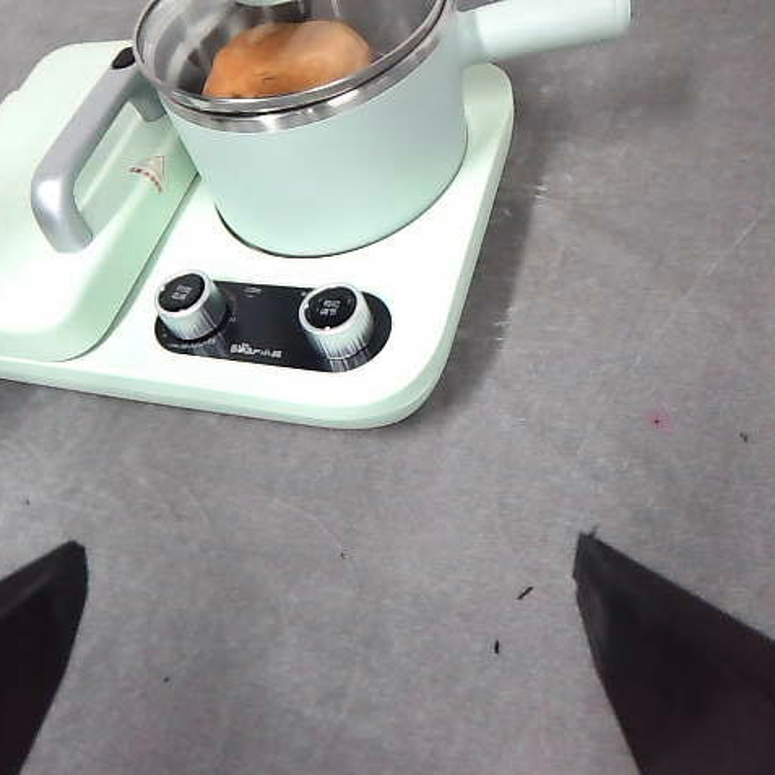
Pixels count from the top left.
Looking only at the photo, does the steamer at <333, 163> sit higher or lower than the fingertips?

higher

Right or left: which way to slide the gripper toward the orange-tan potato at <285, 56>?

left

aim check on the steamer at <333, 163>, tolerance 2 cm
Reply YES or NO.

NO

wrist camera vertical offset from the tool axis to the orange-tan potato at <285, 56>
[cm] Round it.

up 9 cm

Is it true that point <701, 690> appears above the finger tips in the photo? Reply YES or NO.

NO

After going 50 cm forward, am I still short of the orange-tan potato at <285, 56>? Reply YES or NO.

NO

